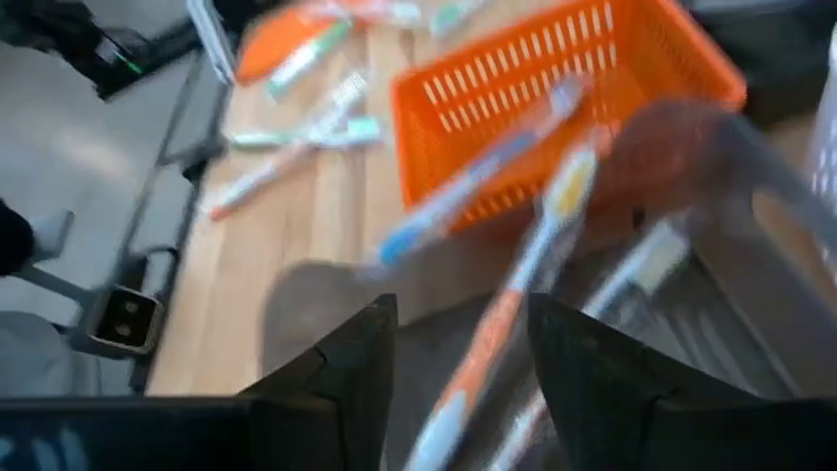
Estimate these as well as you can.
Determine whether the gripper is lined up with the toothbrush at 570,185 to a tolerance of 3 centimetres. Return a boolean.
Answer: False
